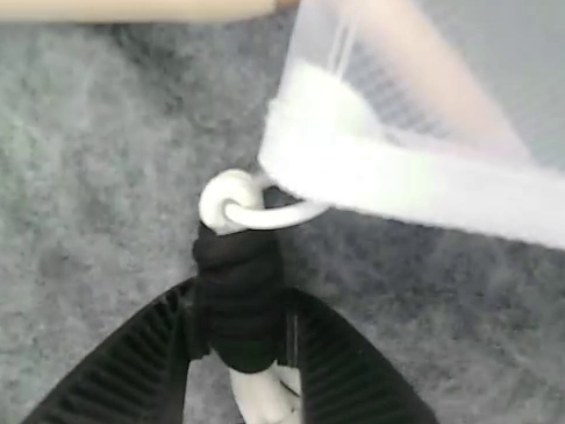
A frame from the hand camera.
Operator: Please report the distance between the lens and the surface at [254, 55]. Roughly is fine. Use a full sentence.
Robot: The scene depth at the surface at [254, 55] is 10 cm.
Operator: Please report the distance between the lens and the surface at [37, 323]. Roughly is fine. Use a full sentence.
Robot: The scene depth at the surface at [37, 323] is 12 cm.
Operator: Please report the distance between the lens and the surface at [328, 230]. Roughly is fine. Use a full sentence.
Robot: The scene depth at the surface at [328, 230] is 11 cm.
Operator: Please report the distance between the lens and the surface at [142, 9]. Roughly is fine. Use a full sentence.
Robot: The scene depth at the surface at [142, 9] is 9 cm.
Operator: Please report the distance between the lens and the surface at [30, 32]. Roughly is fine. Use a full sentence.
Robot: The scene depth at the surface at [30, 32] is 10 cm.
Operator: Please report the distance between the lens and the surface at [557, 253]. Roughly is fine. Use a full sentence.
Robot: The scene depth at the surface at [557, 253] is 12 cm.
